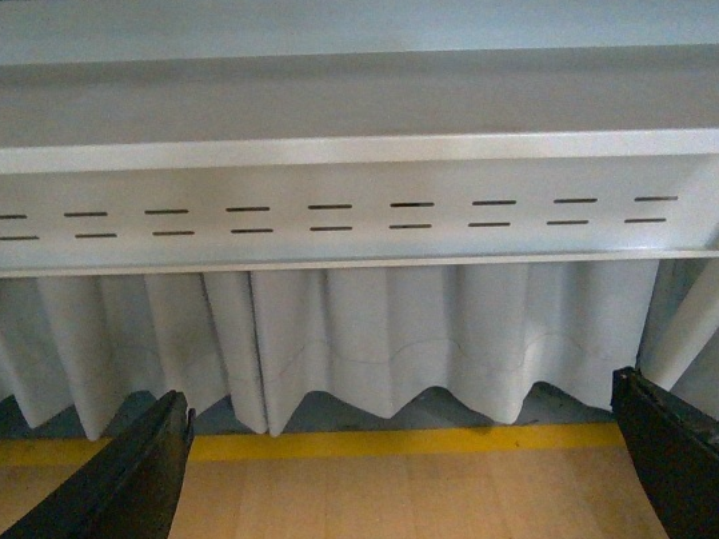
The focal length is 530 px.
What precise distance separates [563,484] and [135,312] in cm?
62.6

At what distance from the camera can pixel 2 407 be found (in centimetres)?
79.9

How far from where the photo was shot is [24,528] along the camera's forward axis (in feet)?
0.21

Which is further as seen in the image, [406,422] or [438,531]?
[406,422]

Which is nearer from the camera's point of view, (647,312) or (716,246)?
(716,246)

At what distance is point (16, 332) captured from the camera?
0.69 metres

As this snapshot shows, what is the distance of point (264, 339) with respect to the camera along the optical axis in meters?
0.69

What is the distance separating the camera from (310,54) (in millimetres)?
546

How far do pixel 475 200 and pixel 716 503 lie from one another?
0.50 meters

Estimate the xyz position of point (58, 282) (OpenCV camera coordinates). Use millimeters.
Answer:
(-385, 16, 659)

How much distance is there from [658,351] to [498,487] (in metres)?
0.28

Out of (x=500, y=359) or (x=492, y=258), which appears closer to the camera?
(x=492, y=258)

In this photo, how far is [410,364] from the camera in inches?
30.33

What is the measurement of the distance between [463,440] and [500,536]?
0.14 m

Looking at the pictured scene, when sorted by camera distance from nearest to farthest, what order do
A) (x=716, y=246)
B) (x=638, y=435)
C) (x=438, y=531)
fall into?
(x=638, y=435), (x=716, y=246), (x=438, y=531)

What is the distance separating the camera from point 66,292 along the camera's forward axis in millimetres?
668

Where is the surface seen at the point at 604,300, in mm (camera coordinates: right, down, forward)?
(329, 42, 724)

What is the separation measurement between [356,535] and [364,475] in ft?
0.28

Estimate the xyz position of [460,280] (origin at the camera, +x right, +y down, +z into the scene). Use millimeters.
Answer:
(138, 16, 732)

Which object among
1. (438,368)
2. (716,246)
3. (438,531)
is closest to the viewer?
(716,246)

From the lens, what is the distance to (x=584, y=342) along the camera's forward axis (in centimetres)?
77.6

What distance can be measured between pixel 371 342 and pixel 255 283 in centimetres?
21.0

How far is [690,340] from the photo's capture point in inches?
26.36
